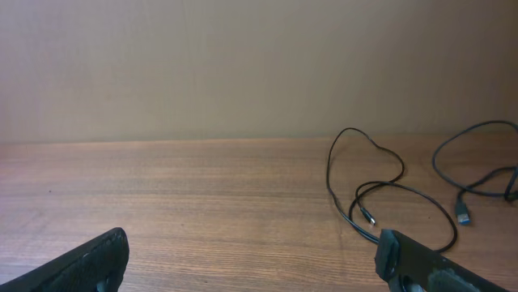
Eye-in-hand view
Query: The small plug at column 461, row 208 is on the left or the right of the end effector?
Result: right
